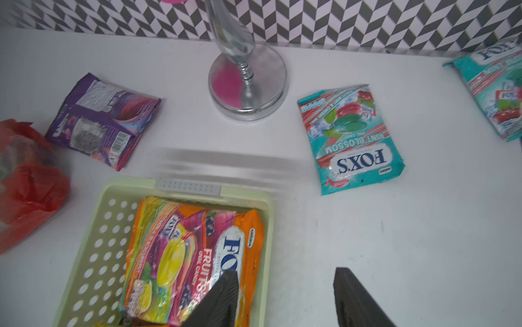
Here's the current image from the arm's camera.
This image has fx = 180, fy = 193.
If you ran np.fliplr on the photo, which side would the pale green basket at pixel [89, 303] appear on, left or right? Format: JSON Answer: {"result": "right"}
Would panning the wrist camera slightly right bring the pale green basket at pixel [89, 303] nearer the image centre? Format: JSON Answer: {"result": "no"}
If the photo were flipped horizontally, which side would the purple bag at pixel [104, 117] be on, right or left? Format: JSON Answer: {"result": "right"}
